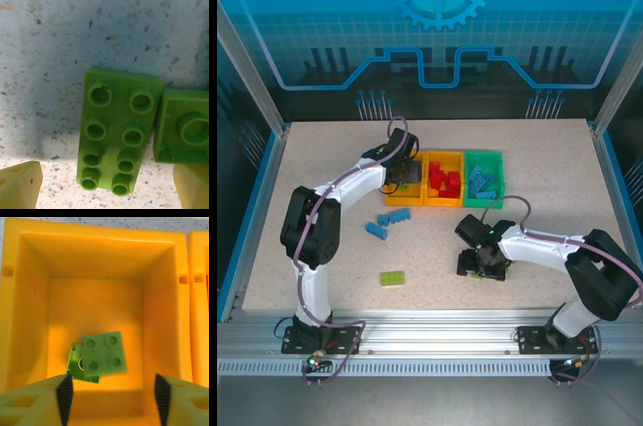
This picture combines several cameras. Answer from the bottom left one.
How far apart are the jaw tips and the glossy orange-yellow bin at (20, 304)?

3.0 in from the fingertips.

